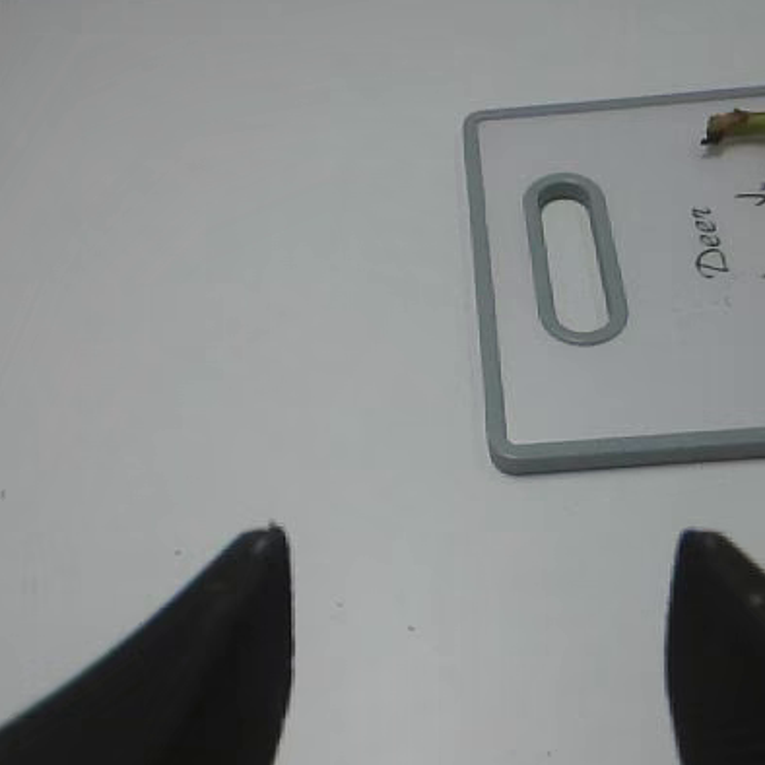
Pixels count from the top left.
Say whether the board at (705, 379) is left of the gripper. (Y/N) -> N.
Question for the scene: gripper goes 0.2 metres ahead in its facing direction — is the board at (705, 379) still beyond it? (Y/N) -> Y.
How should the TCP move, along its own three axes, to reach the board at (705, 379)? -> 0.101 metres right / 0.083 metres down / 0.278 metres forward.
